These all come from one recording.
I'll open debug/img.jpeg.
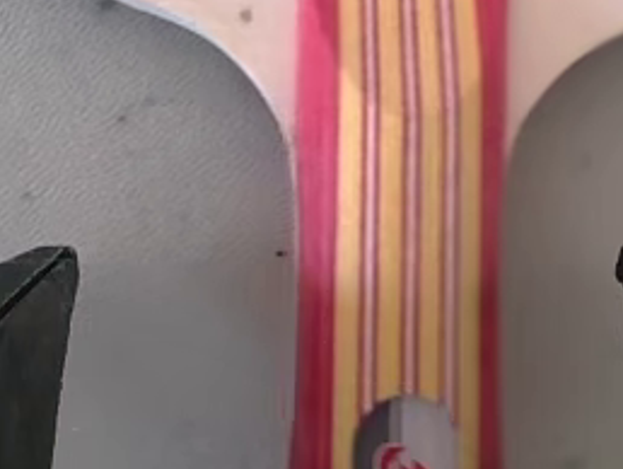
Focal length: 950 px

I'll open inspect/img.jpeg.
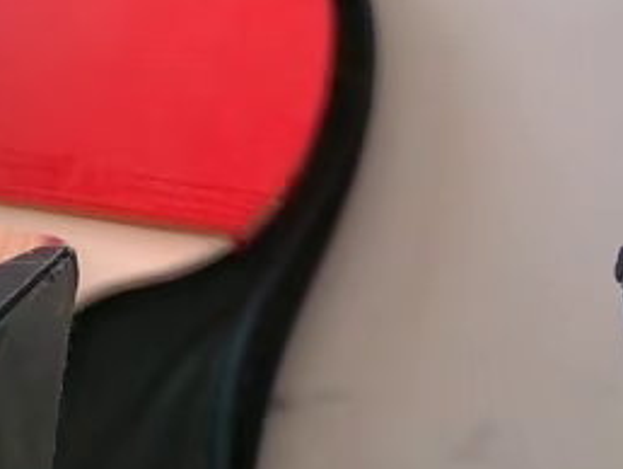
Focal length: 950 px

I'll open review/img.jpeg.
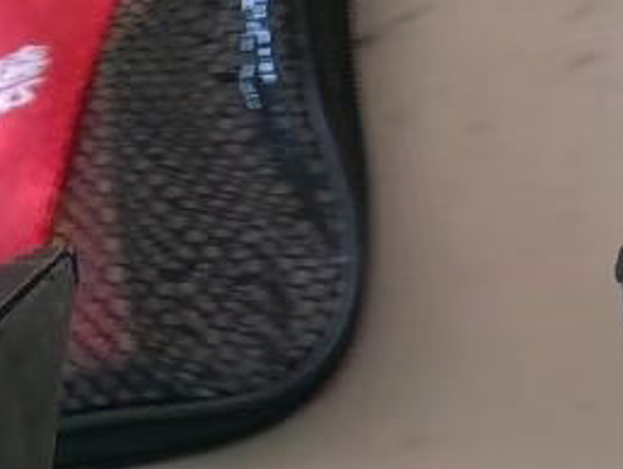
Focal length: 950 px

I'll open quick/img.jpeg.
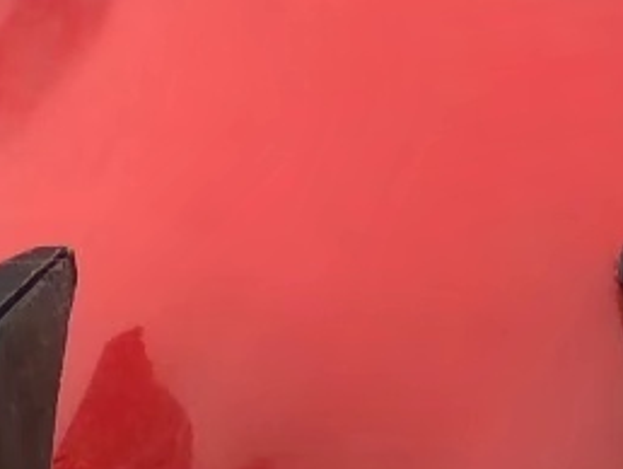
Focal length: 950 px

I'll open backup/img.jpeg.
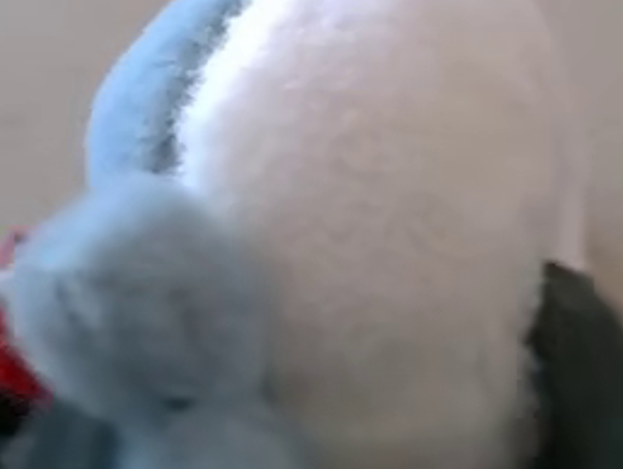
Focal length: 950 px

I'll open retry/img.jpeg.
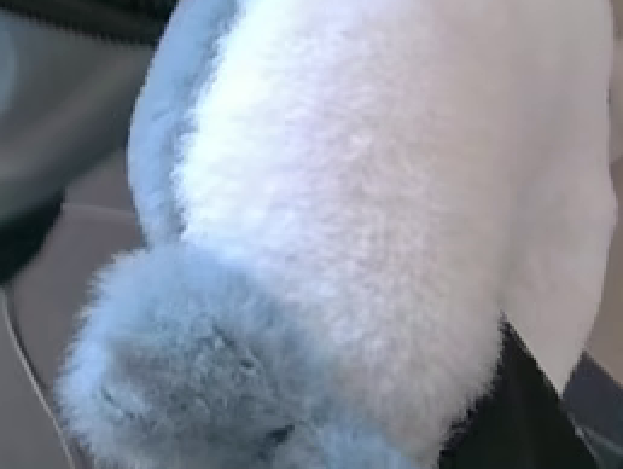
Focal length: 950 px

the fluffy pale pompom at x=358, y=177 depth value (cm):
8.0
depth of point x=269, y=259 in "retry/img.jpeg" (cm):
7.6
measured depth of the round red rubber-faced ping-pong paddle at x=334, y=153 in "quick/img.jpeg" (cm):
13.9
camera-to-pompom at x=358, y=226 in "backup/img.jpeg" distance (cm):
8.5
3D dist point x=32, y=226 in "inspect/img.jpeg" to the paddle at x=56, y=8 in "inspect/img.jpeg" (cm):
6.8
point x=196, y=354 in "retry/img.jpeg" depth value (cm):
7.2
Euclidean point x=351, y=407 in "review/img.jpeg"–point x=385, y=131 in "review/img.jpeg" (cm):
6.1
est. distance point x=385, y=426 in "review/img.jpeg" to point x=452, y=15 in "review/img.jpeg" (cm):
9.6
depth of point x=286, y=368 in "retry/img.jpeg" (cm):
7.4
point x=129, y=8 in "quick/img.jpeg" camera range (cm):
15.1
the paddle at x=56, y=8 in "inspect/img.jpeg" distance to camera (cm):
26.2
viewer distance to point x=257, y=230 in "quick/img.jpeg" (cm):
13.5
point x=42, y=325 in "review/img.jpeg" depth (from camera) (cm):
10.9
